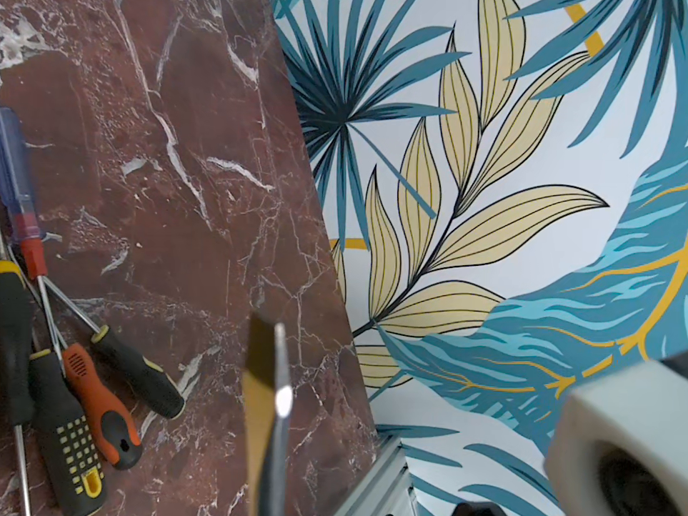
Estimate the extra distance from the camera to the point at (586, 28) compared with the point at (156, 293). Reply in plain English.
Taking the point at (156, 293) as the reference, the point at (586, 28) is farther away by 268 millimeters.
Find the distance between the point at (675, 18) and the camera. Reply in plain English.
The picture puts the point at (675, 18) at a depth of 611 millimeters.
Between the point at (156, 293) and the point at (586, 28), what's the distance? Reply in plain English.
distance from the point at (156, 293) to the point at (586, 28) is roughly 588 millimeters
Need depth of the point at (131, 282) from the camera. Reply in plain English.
From the viewpoint of this photo, the point at (131, 282) is 355 millimeters away.
distance camera the point at (46, 389)
Reply in plain English.
The range from the camera to the point at (46, 389) is 255 millimeters.
